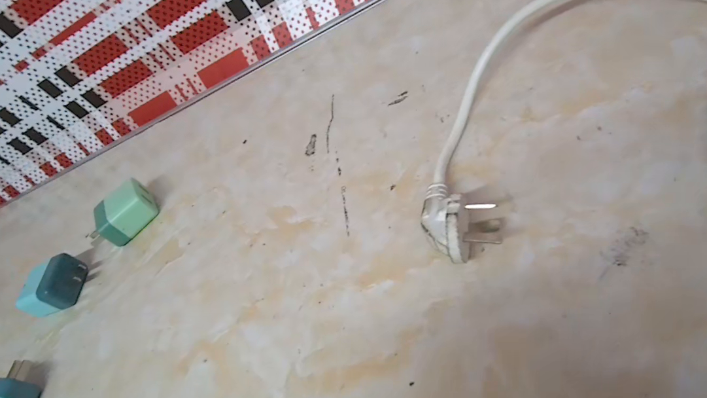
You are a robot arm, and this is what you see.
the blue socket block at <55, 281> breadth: 5 cm
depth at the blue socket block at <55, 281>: 37 cm
